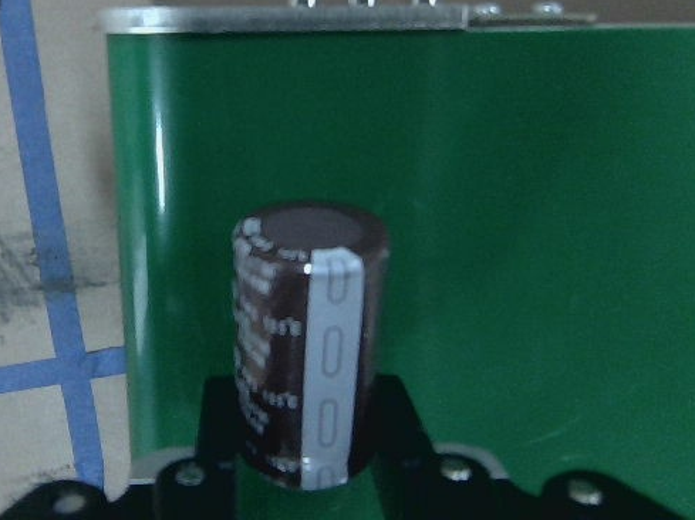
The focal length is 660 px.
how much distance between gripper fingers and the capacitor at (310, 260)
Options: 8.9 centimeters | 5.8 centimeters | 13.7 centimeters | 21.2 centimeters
5.8 centimeters
